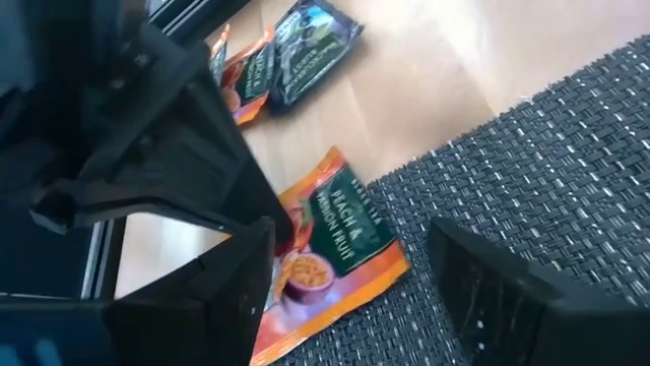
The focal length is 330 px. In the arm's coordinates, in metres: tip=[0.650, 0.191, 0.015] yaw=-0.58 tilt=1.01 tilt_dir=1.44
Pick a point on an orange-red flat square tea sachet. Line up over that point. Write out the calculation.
Orange-red flat square tea sachet: at (325, 249)
Going straight down, the gripper lands at: (369, 246)
Error right in the image ~ -0.018 m
Error up in the image ~ 0.002 m
Image right, in the arm's axes = (cos(yaw), sin(yaw)) = (cos(-0.58), sin(-0.58)) = (0.836, -0.548)
Image up, in the arm's axes = (-sin(yaw), cos(yaw)) = (0.548, 0.836)
Move = error right * image right + error up * image up = -0.018 * (0.836, -0.548) + 0.002 * (0.548, 0.836) = (-0.014, 0.012) m
New position = tip + move = (0.650, 0.191) + (-0.014, 0.012) = (0.636, 0.203) m
Length of the move = sqrt((-0.014)**2 + 0.012**2) = 0.018 m
Already lined up (within 0.02 m)? 0.018 < 0.02, so yes
